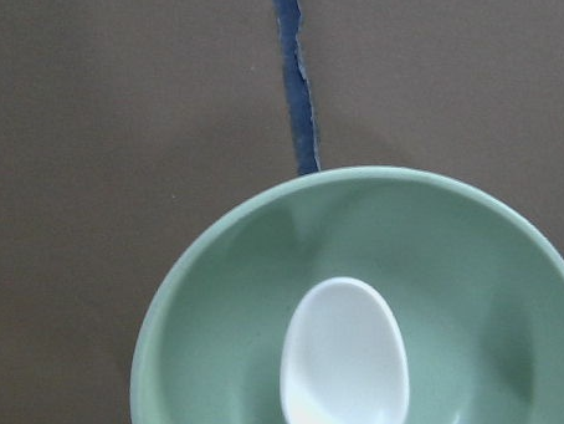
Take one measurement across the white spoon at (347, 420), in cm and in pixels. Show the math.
True span ≈ 3.6 cm
Edges: (285, 420), (404, 420)
Span in the image = 404 - 285 = 119 px
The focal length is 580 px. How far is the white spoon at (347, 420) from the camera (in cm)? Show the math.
Depth = focal length · true span / span in the image = 580 · 3.6 / 119 = 17.5 cm
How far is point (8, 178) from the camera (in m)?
0.21
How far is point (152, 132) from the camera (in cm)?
20.4
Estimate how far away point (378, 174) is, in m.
0.16
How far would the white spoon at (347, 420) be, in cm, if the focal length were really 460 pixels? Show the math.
Depth = focal length · true span / span in the image = 460 · 3.6 / 119 = 13.9 cm
